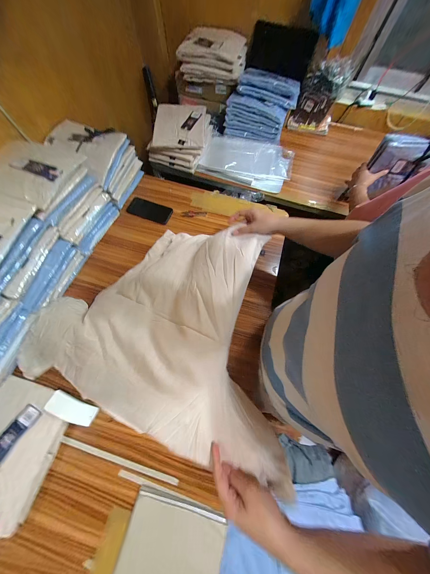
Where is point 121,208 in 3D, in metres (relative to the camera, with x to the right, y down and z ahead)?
(-0.364, -0.304, 0.712)

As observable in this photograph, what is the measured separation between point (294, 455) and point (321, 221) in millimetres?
879

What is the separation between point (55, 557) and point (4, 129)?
107.8cm

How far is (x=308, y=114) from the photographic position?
2.973ft

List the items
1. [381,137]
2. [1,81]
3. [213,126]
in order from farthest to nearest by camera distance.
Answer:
1. [381,137]
2. [213,126]
3. [1,81]

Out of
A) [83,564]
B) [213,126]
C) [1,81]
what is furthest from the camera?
[213,126]

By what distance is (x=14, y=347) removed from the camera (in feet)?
1.617

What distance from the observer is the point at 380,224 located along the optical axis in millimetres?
251

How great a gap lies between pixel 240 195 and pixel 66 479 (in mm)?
1056

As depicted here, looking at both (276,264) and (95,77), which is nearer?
(276,264)

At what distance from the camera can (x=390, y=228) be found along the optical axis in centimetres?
23.3

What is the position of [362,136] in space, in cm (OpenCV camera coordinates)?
(77.1, -78.7, 95.8)

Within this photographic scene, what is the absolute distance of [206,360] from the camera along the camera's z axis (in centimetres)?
45.2

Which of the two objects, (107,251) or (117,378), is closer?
(117,378)

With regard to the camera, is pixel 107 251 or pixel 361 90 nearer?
pixel 107 251

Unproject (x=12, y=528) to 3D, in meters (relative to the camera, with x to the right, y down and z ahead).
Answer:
(-0.428, 0.510, 0.387)

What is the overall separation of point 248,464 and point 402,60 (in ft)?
5.036

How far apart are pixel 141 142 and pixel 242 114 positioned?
870 mm

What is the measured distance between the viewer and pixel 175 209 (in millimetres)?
733

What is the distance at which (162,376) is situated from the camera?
0.451 m

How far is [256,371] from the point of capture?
0.550 meters

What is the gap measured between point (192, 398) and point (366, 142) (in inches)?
54.80

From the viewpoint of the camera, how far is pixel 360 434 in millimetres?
191
